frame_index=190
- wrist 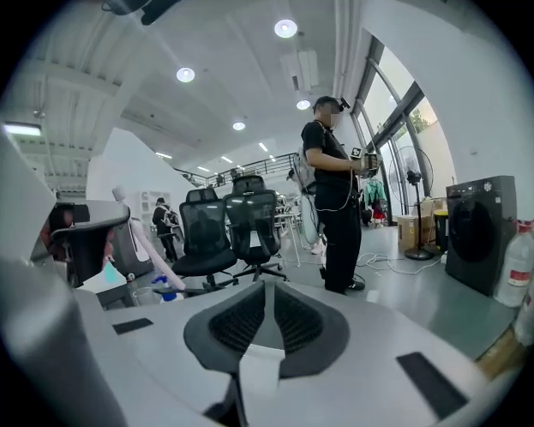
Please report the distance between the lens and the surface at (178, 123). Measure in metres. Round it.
Maybe 4.6 m.
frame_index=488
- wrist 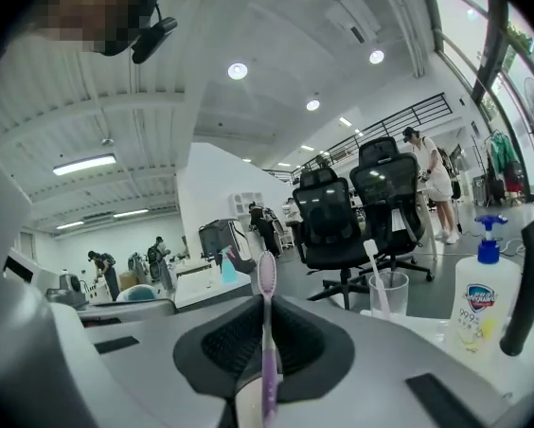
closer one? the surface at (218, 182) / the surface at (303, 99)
Pretty sure it's the surface at (218, 182).
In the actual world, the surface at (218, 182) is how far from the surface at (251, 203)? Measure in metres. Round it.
Straight line: 1.0 m.
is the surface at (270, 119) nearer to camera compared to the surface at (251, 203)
no
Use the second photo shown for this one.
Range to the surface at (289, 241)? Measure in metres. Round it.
I'd estimate 4.3 m.
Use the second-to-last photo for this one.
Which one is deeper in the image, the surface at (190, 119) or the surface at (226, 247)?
The surface at (190, 119) is further.
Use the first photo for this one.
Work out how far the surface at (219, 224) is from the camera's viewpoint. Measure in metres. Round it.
The depth is 1.3 m.
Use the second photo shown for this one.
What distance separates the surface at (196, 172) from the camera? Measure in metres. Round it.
About 3.2 m from the camera.
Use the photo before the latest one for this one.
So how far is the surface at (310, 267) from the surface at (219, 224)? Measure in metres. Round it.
Around 1.3 m.
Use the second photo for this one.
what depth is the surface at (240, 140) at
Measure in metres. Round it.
Somewhere near 6.9 m.
